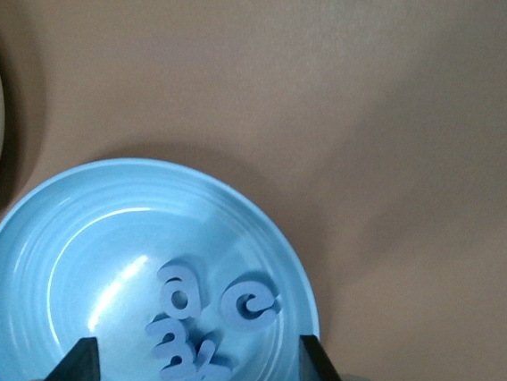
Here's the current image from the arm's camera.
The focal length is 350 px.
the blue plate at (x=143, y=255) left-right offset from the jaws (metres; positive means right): -0.037
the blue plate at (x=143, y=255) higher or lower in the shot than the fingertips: higher
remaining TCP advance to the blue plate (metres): 0.050
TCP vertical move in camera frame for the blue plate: up
